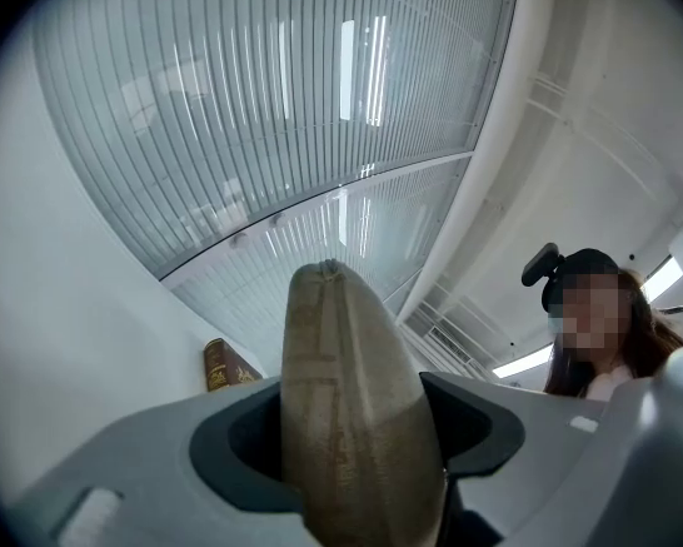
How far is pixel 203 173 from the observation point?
28.5 centimetres

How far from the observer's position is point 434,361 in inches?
131.01

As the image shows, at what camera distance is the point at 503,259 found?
201.1 cm

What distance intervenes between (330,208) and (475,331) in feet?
12.018

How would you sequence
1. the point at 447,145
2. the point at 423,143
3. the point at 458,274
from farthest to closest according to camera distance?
1. the point at 458,274
2. the point at 447,145
3. the point at 423,143

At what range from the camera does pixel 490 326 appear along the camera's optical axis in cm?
258.1

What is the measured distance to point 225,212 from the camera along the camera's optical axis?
1.183 feet

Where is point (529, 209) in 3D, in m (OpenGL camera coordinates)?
(2.087, 0.762, -1.487)

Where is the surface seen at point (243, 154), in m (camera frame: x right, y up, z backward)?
(-0.190, 0.226, -0.314)

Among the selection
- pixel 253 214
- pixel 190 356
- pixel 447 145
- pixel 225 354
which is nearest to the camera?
pixel 190 356

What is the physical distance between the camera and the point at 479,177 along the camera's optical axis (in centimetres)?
127.7

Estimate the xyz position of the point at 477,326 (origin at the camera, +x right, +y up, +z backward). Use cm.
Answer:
(244.9, -94.5, -284.1)

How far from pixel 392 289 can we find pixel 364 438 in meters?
1.581

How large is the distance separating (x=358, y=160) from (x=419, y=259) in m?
1.301

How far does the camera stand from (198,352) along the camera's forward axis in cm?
30.1

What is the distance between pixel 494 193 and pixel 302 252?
8.012 ft

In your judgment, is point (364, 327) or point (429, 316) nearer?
point (364, 327)

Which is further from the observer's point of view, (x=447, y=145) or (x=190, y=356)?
(x=447, y=145)

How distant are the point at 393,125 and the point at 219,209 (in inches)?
21.15

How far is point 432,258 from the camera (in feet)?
5.872

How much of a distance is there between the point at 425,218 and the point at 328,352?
4.105 feet

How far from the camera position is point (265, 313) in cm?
65.8

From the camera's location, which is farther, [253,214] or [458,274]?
[458,274]
